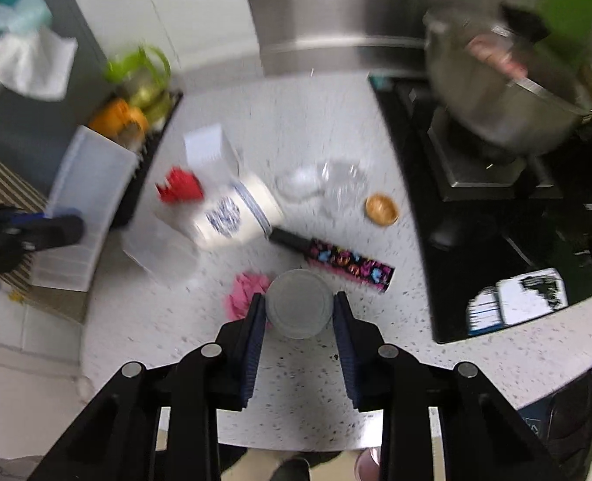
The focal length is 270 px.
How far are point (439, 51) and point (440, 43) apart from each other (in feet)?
0.039

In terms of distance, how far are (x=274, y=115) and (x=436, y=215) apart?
10.54 inches

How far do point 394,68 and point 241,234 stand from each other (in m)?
0.400

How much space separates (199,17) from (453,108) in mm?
405

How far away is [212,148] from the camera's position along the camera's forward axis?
0.847 feet

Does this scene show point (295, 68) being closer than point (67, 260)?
No

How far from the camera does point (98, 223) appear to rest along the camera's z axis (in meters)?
0.137

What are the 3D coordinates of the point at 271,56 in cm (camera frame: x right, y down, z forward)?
(-4.3, -31.5, 38.1)

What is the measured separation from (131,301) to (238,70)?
0.410m

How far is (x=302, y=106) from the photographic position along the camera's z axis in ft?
1.222

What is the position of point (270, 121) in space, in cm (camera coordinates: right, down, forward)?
(-3.7, -17.2, 36.4)

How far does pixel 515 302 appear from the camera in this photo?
7.95 inches

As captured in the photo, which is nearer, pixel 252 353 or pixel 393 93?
pixel 252 353

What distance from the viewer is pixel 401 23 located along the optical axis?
0.314 meters

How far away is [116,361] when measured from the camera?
0.774 feet

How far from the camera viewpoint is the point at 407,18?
0.302 metres

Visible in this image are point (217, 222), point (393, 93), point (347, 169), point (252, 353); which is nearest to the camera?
point (252, 353)

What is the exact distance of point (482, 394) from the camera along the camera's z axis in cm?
5.1

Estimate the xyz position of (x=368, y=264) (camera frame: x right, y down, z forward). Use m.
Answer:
(0.064, 0.022, 0.230)

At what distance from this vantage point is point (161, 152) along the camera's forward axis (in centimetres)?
37.2

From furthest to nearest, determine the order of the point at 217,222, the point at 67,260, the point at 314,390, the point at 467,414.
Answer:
the point at 217,222
the point at 314,390
the point at 67,260
the point at 467,414

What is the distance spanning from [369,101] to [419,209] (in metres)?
0.205

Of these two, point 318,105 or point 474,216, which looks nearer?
point 474,216
